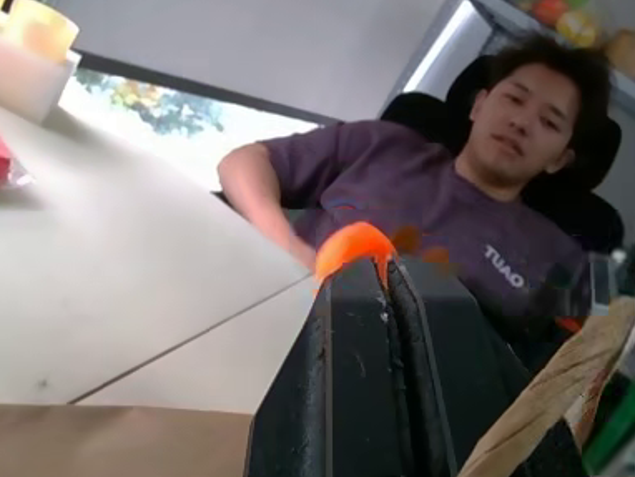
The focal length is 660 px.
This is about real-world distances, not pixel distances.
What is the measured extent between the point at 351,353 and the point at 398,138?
1070 millimetres

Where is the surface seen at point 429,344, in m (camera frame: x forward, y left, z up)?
(0.070, -0.012, -0.011)

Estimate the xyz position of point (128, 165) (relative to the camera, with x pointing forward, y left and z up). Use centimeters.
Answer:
(64.8, 18.7, 7.3)

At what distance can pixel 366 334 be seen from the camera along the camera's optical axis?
0.072 meters

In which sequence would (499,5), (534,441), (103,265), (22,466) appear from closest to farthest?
1. (534,441)
2. (22,466)
3. (103,265)
4. (499,5)

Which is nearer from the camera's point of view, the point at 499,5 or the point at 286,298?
the point at 286,298

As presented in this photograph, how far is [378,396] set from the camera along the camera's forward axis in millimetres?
64

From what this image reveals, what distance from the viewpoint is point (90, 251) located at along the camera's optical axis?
471 mm

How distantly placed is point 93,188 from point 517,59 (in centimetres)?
76.3

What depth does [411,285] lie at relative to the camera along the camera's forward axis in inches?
3.12

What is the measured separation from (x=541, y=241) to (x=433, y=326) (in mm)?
994

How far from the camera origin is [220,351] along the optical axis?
0.460 meters

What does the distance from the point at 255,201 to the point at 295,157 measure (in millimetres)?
160

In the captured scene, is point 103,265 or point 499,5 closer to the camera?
point 103,265

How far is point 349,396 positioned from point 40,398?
0.999ft

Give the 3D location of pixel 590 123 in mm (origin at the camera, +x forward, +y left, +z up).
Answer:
(1071, -448, 189)

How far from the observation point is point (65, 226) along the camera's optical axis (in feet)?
1.574

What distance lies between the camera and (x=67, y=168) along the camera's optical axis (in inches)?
22.30

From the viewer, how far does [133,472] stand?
0.962ft

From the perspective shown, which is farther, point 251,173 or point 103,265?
point 251,173

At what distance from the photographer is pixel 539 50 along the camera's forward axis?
104.9cm

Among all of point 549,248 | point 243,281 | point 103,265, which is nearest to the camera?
point 103,265
